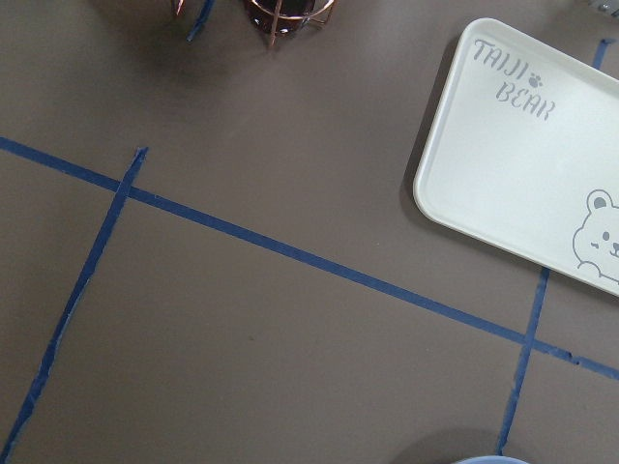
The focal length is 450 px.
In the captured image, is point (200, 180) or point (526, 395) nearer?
point (200, 180)

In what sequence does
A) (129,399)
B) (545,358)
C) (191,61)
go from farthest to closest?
(545,358)
(191,61)
(129,399)

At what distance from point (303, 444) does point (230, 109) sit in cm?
30.1

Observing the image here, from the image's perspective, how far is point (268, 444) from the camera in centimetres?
38.1

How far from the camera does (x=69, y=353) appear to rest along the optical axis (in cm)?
36.1

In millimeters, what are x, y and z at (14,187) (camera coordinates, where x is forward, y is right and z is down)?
(368, -242, -39)

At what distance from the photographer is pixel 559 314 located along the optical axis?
446 mm

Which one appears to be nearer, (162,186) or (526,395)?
(162,186)

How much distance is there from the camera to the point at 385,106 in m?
0.435

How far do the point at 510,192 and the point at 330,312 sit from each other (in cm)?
21.7

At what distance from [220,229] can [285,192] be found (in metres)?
0.067

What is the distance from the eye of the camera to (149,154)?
0.390 m

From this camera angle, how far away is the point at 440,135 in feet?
1.447

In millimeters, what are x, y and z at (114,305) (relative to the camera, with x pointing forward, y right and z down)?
(371, -161, 59)

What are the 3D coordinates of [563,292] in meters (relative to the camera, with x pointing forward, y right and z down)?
(0.449, 0.253, 0.058)

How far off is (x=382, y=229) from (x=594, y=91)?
286 mm

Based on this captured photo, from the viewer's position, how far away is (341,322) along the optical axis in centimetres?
40.4

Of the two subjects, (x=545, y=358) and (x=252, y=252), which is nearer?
(x=252, y=252)

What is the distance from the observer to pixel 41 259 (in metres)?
0.365

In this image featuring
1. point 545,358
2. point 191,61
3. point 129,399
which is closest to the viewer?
point 129,399

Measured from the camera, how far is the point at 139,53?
0.398m

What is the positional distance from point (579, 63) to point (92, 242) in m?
0.514

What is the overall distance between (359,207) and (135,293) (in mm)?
210
